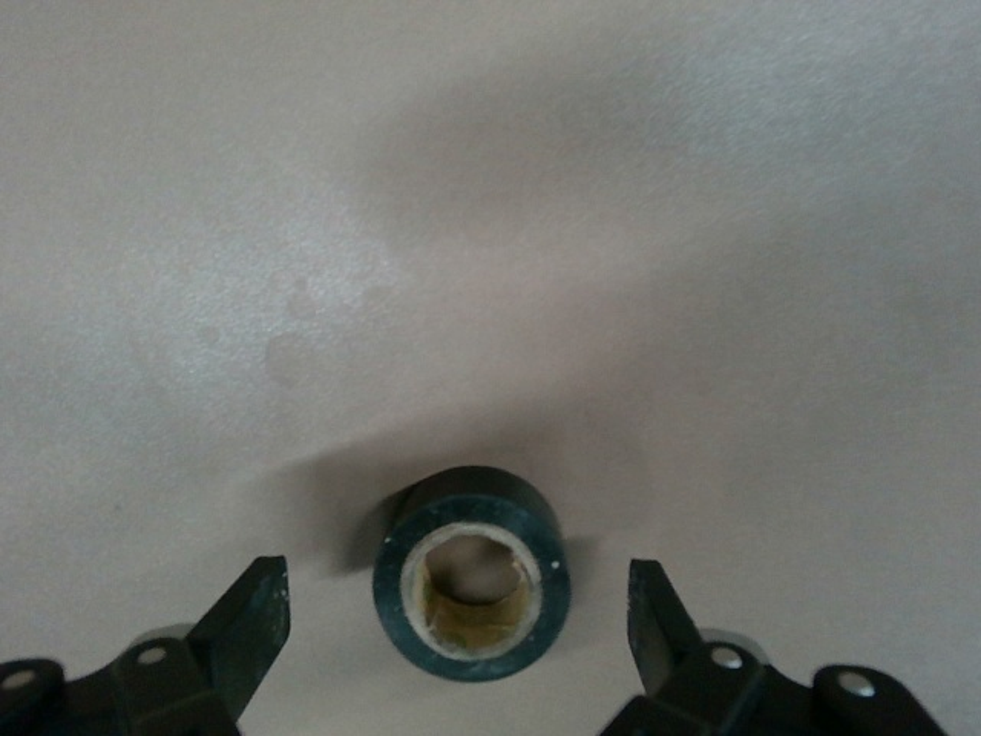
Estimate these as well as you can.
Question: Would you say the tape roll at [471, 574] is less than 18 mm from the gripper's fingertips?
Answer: yes

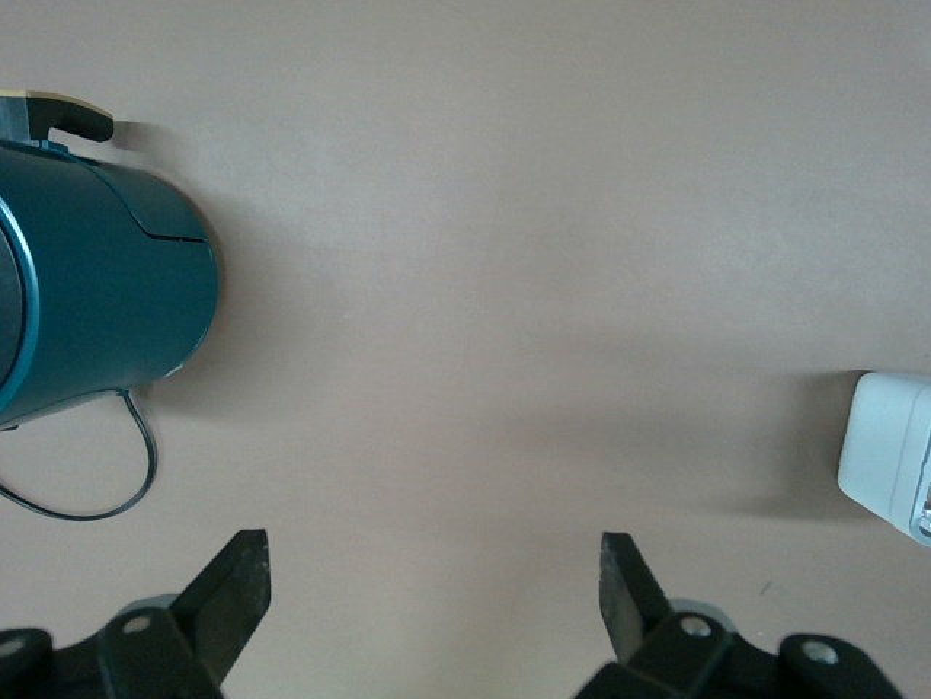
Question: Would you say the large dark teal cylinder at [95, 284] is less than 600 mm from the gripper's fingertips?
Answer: yes

